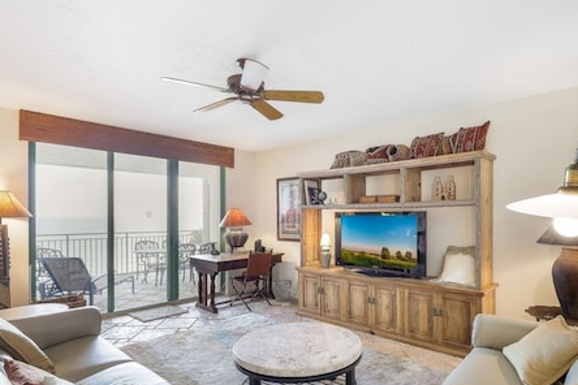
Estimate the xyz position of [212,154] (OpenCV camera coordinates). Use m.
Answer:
(-1.17, -0.58, 5.66)

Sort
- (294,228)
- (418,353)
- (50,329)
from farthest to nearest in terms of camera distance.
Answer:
(294,228)
(418,353)
(50,329)

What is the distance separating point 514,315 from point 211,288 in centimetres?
371

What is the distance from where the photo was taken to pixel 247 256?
4985 millimetres

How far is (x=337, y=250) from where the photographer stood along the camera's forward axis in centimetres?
431

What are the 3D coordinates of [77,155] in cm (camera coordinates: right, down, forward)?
(-264, -43, 471)

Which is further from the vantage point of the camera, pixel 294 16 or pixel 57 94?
pixel 57 94

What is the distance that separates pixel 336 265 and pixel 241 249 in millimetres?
2129

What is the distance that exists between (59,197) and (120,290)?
146cm

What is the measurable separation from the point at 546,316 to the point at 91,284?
198 inches

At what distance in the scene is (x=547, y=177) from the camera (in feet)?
9.62

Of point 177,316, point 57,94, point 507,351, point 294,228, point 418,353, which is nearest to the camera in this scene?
point 507,351

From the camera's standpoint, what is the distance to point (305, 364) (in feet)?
6.34

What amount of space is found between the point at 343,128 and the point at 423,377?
3090 mm

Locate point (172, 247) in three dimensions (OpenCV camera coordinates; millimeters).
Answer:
(-1716, 865, 5280)

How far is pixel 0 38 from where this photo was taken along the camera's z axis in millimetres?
2559

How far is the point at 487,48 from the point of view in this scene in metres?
2.32

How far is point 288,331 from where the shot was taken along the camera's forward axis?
2.55m

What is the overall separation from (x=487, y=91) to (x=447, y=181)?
95 centimetres

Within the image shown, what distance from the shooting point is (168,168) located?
210 inches

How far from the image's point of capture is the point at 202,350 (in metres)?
3.34

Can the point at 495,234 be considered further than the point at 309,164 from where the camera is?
No

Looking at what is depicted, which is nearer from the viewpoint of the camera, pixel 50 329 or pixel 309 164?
pixel 50 329
